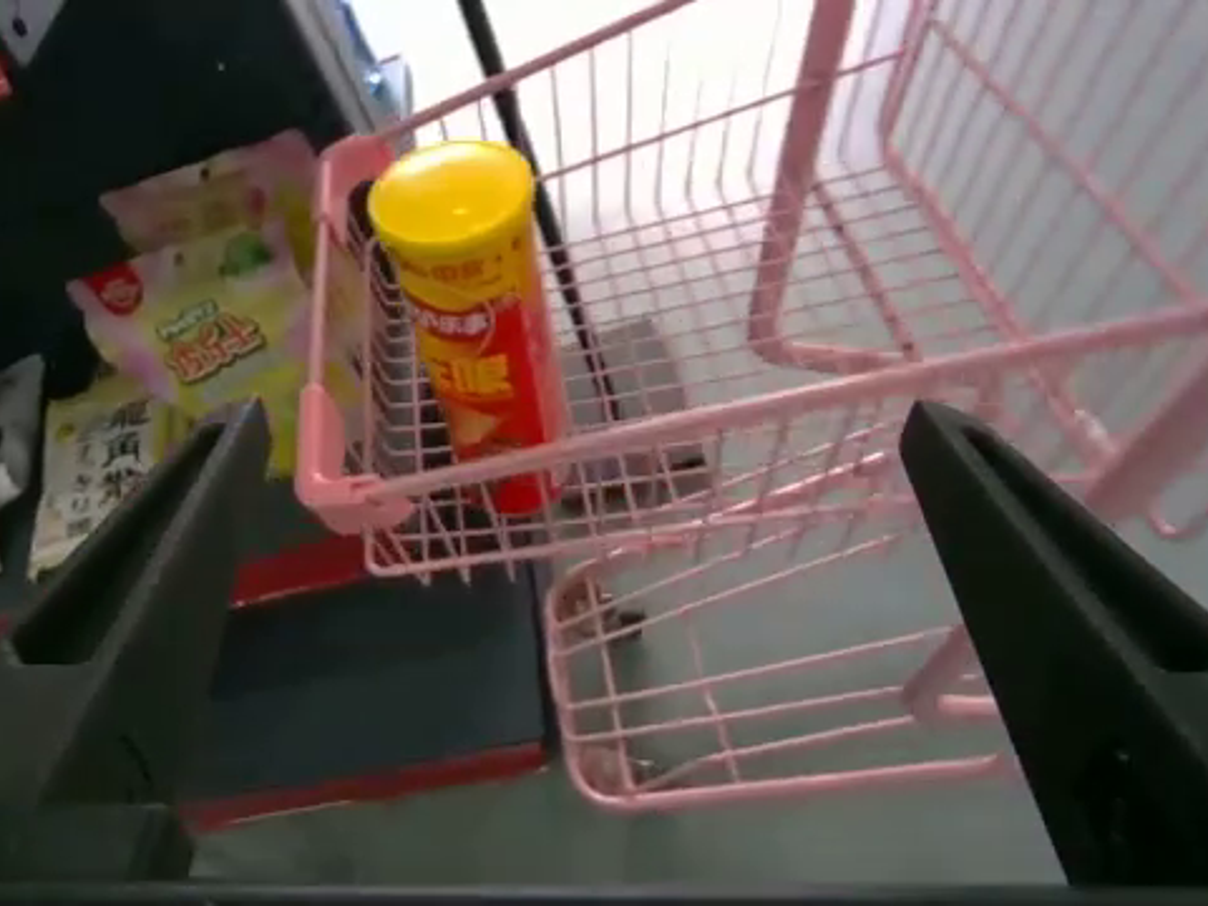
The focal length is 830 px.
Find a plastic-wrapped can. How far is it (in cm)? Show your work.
Location: (451, 197)
Endpoints: (409, 312), (539, 282)
Apparent span = sqrt((539 - 409)^2 + (312 - 282)^2) = 133 px
Actual span ≈ 5.9 cm
Distance = focal length * actual span / apparent span = 830 * 5.9 / 133 = 36.8 cm
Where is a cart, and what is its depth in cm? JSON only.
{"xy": [791, 172], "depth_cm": 64.9}
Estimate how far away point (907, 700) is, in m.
0.569
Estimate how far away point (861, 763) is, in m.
0.899
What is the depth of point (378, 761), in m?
0.947
